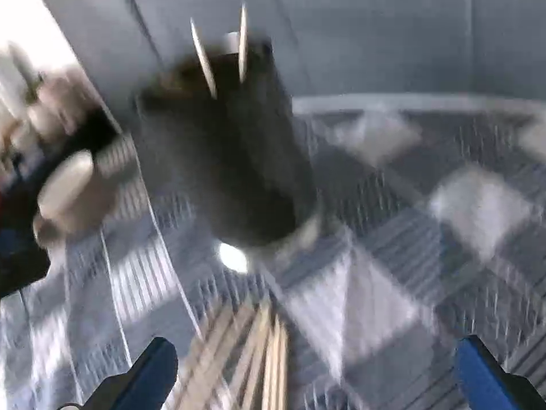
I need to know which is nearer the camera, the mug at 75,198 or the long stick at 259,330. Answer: The long stick.
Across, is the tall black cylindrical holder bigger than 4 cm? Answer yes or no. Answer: Yes.
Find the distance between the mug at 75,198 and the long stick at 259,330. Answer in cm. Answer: 29.0 cm.
